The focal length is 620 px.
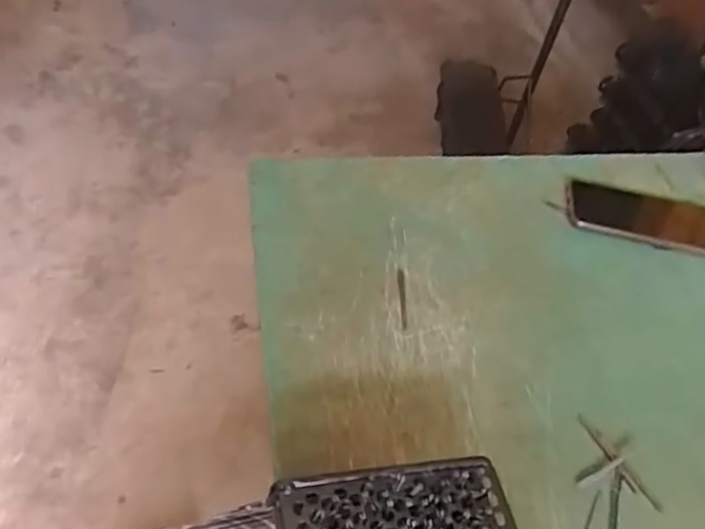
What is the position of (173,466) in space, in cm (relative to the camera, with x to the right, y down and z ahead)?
(-31.5, 35.7, 108.2)

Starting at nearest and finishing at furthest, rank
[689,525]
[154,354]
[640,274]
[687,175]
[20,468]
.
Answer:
[689,525] < [640,274] < [687,175] < [20,468] < [154,354]

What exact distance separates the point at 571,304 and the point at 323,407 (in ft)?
0.900

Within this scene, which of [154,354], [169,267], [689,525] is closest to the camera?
[689,525]

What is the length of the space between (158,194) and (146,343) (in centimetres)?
47.1

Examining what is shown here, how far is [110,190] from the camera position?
1517 millimetres

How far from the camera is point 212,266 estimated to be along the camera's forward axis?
135.9cm

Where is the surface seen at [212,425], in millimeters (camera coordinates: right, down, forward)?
(-256, 295, 1131)

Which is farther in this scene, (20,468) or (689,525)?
(20,468)

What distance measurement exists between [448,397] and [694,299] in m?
0.303

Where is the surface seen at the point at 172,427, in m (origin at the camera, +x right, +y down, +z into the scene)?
(-0.332, 0.299, 1.127)

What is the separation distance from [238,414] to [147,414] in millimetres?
170

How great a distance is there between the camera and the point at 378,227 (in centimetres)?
64.3

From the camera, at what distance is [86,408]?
110.3cm

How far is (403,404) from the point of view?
20.21 inches

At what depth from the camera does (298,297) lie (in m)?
0.574

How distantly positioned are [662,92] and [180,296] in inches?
47.07

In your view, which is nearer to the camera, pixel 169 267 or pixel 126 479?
pixel 126 479

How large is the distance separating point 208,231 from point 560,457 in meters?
1.064

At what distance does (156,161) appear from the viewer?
1.577m

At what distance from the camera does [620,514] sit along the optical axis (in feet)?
1.571

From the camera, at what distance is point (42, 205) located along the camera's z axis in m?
1.444

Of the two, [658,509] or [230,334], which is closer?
[658,509]
